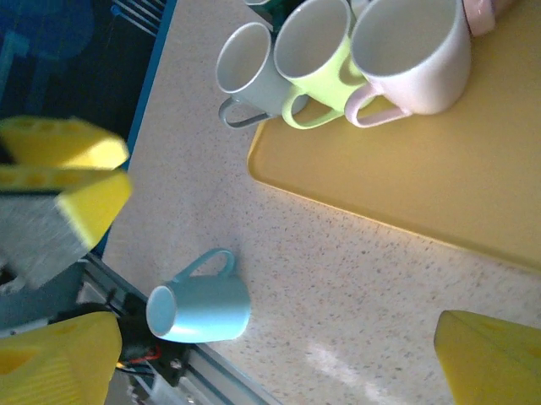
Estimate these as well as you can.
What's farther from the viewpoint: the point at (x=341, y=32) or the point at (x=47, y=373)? The point at (x=341, y=32)
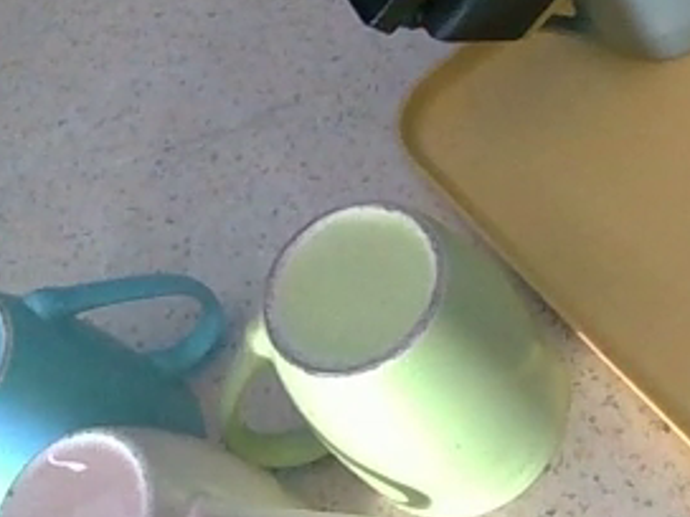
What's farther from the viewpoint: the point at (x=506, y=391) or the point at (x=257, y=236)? The point at (x=257, y=236)
